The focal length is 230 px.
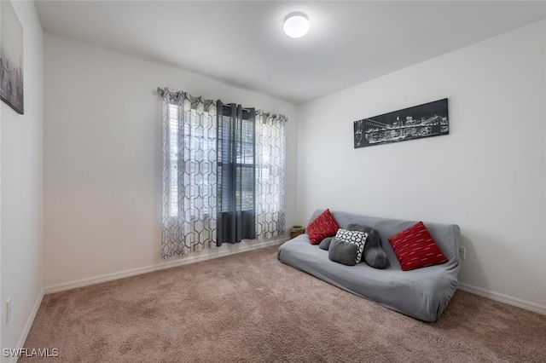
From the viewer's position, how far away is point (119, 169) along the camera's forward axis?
2.52 m

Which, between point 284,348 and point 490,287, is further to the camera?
point 490,287

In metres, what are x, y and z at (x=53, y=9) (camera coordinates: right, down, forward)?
(-1.84, -1.44, 1.90)

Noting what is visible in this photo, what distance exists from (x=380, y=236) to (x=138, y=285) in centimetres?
274

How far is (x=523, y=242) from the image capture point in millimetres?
2021

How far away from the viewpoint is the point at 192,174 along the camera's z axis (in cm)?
292

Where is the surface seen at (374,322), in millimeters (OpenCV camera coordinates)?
(792, 1096, 1757)

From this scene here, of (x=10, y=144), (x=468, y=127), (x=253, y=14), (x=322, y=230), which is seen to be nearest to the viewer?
(x=10, y=144)

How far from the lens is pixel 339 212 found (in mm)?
3299

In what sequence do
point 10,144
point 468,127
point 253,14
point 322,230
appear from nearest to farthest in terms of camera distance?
point 10,144 → point 253,14 → point 468,127 → point 322,230

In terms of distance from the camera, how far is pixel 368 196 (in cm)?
318

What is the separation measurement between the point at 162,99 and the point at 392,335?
327cm

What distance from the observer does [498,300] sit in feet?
6.98

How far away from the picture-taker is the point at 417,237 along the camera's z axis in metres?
2.35

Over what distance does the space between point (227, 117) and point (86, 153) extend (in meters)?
1.68

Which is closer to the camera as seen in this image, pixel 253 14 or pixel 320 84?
pixel 253 14

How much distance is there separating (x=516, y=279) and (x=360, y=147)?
205cm

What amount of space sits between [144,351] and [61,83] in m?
2.54

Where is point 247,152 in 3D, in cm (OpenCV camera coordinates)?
(-38, -43, 340)

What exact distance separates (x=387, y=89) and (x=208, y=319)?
129 inches

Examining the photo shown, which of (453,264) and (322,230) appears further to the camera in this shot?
(322,230)

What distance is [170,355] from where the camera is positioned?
4.60 feet

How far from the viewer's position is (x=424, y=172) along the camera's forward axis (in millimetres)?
2643
